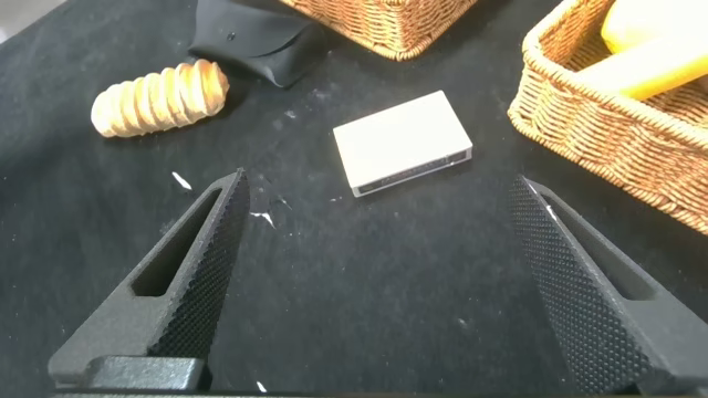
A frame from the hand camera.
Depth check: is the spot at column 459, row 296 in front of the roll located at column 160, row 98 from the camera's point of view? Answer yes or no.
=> Yes.
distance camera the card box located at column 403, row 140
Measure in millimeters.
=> 281 millimeters.
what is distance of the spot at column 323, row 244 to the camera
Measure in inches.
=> 11 inches.
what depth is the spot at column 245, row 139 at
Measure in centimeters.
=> 34 centimeters.
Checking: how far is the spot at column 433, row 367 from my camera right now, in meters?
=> 0.22 meters.
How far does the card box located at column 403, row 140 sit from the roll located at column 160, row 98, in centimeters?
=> 24 centimeters.
